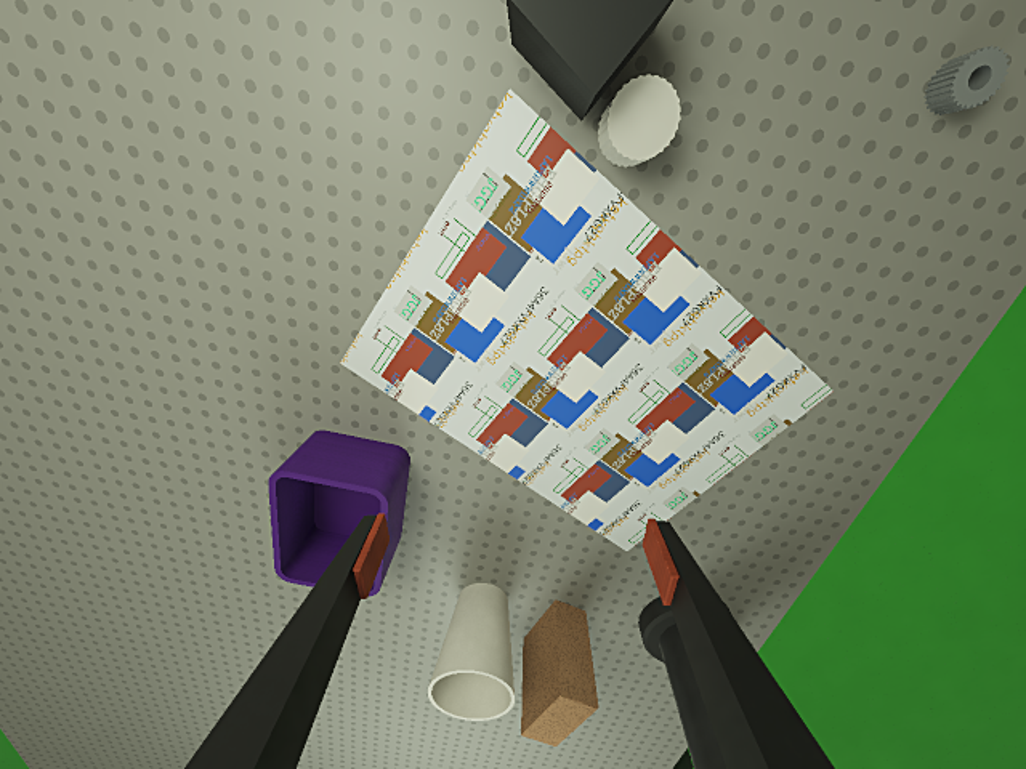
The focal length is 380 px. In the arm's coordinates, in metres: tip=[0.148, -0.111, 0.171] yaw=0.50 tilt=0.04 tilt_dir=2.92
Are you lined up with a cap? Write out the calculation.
Cap: at (638, 120)
Spot straight below the gripper: (525, 351)
Error right in the image ~ 0.054 m
Error up in the image ~ 0.134 m
Image right, in the arm's axes = (cos(yaw), sin(yaw)) = (cos(0.50), sin(0.50)) = (0.878, 0.479)
Image up, in the arm's axes = (-sin(yaw), cos(yaw)) = (-0.479, 0.878)
Move = error right * image right + error up * image up = 0.054 * (0.878, 0.479) + 0.134 * (-0.479, 0.878) = (-0.017, 0.144) m
Target = tip + move = (0.148, -0.111) + (-0.017, 0.144) = (0.131, 0.033) m
Distance to move = sqrt((-0.017)**2 + 0.144**2) = 0.145 m
Lined up (within 0.02 m)? 0.145 >= 0.02, so no
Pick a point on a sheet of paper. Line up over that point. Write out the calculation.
Sheet of paper: at (576, 338)
Spot straight below the gripper: (525, 351)
Error right in the image ~ 0.035 m
Error up in the image ~ 0.010 m
Image right, in the arm's axes = (cos(yaw), sin(yaw)) = (cos(0.50), sin(0.50)) = (0.878, 0.479)
Image up, in the arm's axes = (-sin(yaw), cos(yaw)) = (-0.479, 0.878)
Move = error right * image right + error up * image up = 0.035 * (0.878, 0.479) + 0.010 * (-0.479, 0.878) = (0.026, 0.026) m
Target = tip + move = (0.148, -0.111) + (0.026, 0.026) = (0.174, -0.085) m
Distance to move = sqrt(0.026**2 + 0.026**2) = 0.037 m
Lined up before moving (within 0.02 m)? 0.037 >= 0.02, so no
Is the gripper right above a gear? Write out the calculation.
Gear: at (967, 80)
Spot straight below the gripper: (525, 351)
Error right in the image ~ 0.217 m
Error up in the image ~ 0.154 m
Image right, in the arm's axes = (cos(yaw), sin(yaw)) = (cos(0.50), sin(0.50)) = (0.878, 0.479)
Image up, in the arm's axes = (-sin(yaw), cos(yaw)) = (-0.479, 0.878)
Move = error right * image right + error up * image up = 0.217 * (0.878, 0.479) + 0.154 * (-0.479, 0.878) = (0.117, 0.239) m
Target = tip + move = (0.148, -0.111) + (0.117, 0.239) = (0.265, 0.128) m
Distance to move = sqrt(0.117**2 + 0.239**2) = 0.266 m
Lined up (within 0.02 m)? 0.266 >= 0.02, so no
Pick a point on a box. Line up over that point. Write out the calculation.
Box: at (557, 675)
Spot straight below the gripper: (525, 351)
Error right in the image ~ 0.034 m
Error up in the image ~ -0.265 m
Image right, in the arm's axes = (cos(yaw), sin(yaw)) = (cos(0.50), sin(0.50)) = (0.878, 0.479)
Image up, in the arm's axes = (-sin(yaw), cos(yaw)) = (-0.479, 0.878)
Move = error right * image right + error up * image up = 0.034 * (0.878, 0.479) + (-0.265) * (-0.479, 0.878) = (0.157, -0.216) m
Target = tip + move = (0.148, -0.111) + (0.157, -0.216) = (0.305, -0.327) m
Distance to move = sqrt(0.157**2 + (-0.216)**2) = 0.267 m
Lined up before moving (within 0.02 m)? 0.267 >= 0.02, so no
